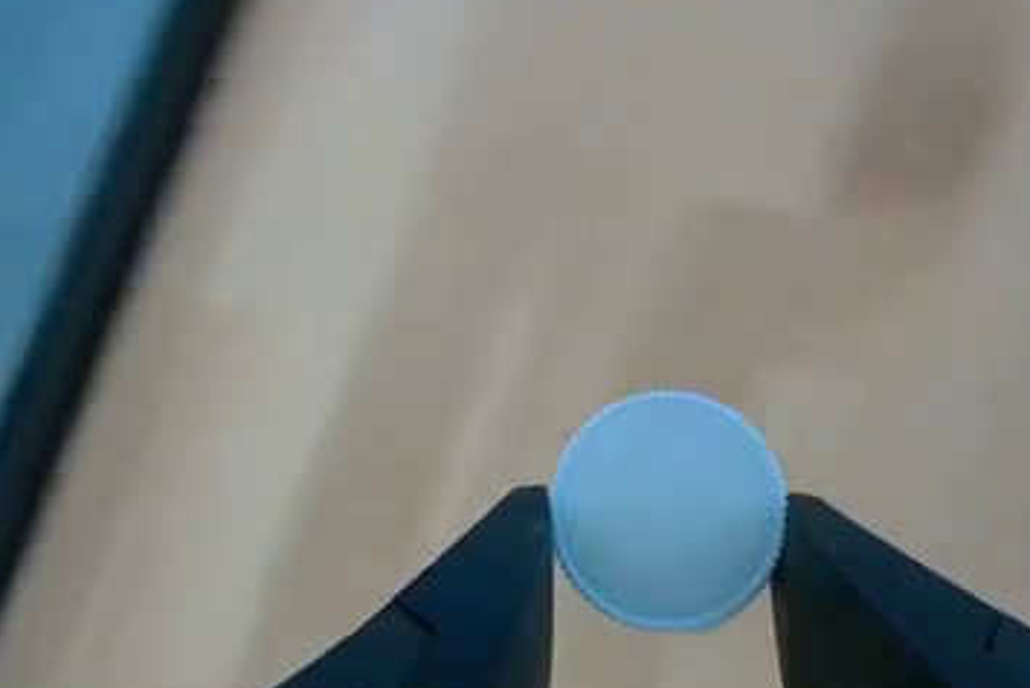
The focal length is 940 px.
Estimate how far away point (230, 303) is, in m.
0.359
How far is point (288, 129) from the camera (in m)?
0.366
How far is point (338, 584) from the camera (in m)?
0.333
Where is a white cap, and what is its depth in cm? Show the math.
Pixel: (668, 494)
Endpoints: (668, 393), (668, 628)
Span in the image = 628 - 393 = 235 px
Real span: about 2.6 cm
Depth = focal length * real span / span in the image = 940 * 2.6 / 235 = 10.4 cm
